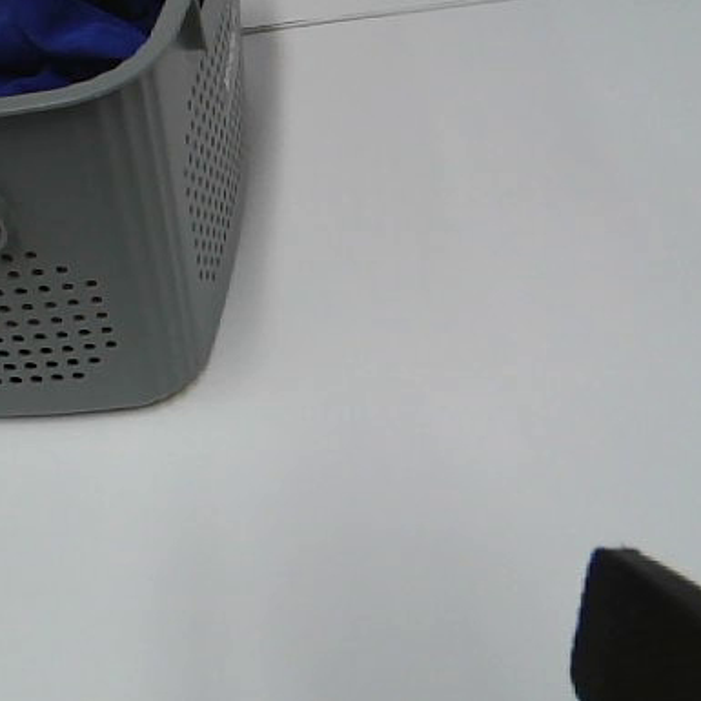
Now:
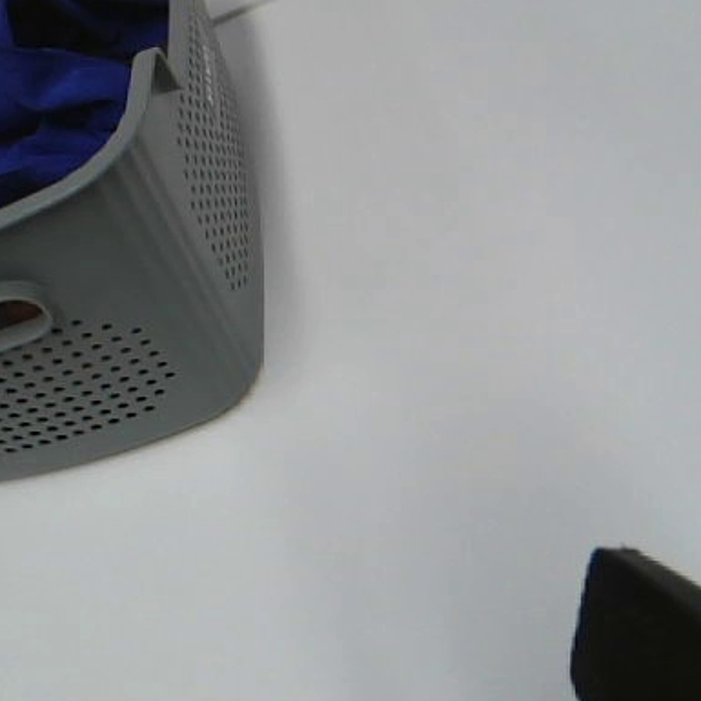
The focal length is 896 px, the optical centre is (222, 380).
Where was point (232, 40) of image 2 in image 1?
[254, 54]
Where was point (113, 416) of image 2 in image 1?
[38, 372]
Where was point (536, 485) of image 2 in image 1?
[454, 553]
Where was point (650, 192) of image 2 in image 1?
[627, 301]
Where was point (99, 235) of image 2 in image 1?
[83, 162]
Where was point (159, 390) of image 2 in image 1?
[94, 358]
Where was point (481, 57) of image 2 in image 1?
[492, 136]
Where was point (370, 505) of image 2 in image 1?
[281, 533]
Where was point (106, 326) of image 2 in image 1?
[61, 269]
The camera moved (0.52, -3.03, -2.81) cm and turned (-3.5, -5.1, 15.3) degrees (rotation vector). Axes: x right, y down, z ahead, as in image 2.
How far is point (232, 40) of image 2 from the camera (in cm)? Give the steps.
Same point in image 1: (254, 54)
Lens distortion: small
Without the rotation = (254, 54) rotated by (3.5, 5.1, -15.3) degrees = (238, -17)
Parallax in y = -17 - 40 = -57 px
Pixels from centre = -17 - 380 = -397 px
Depth = (focal length × move down - pixels from centre × move ahead) / parallax = (896 × (-3.03) - (-397) × (-2.81)) / (-57) = (-2714.88 - 1115.57) / (-57) = -3830.45 / (-57) = 67.2 cm
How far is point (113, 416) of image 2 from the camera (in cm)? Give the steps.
Same point in image 1: (38, 372)
Lens distortion: small
Without the rotation = (38, 372) rotated by (3.5, 5.1, -15.3) degrees = (116, 356)
Parallax in y = 356 - 416 = -60 px
Pixels from centre = 356 - 380 = -24 px
Depth = (focal length × move down - pixels from centre × move ahead) / parallax = (896 × (-3.03) - (-24) × (-2.81)) / (-60) = (-2714.88 - 67.44) / (-60) = -2782.32 / (-60) = 46.4 cm
